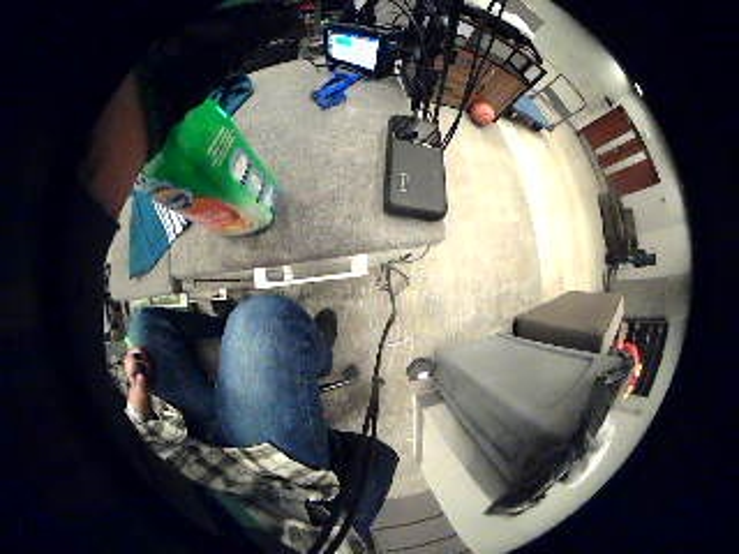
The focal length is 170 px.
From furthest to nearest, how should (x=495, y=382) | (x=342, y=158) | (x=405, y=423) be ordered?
(x=405, y=423), (x=495, y=382), (x=342, y=158)

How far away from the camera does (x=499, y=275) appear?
0.815 m

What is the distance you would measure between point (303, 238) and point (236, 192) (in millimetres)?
85

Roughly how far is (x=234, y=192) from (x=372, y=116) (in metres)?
0.218

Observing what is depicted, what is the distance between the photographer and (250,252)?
16.8 cm

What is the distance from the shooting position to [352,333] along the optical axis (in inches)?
29.15

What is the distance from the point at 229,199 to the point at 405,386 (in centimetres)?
95.9

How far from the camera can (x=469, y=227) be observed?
83.3 cm

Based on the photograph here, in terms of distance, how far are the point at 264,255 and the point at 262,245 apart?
1.1 cm

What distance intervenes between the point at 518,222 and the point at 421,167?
1.071 m

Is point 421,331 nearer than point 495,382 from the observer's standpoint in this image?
No

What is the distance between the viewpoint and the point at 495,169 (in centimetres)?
86.3

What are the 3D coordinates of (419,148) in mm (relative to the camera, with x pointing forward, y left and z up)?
(174, -51, 137)

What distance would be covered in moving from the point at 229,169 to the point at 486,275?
100.1cm

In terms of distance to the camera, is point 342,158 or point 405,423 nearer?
point 342,158

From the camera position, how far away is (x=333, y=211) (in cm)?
18.2

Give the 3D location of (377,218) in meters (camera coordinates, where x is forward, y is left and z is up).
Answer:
(0.187, -0.003, 0.054)

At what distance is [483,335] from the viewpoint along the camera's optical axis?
78.7 centimetres

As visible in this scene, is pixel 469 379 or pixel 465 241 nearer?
pixel 469 379

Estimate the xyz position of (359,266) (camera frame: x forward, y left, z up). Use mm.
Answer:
(295, 27, 1)

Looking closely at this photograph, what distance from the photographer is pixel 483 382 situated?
1.404ft

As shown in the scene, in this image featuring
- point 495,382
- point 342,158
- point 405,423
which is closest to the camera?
point 342,158

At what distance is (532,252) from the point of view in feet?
2.739
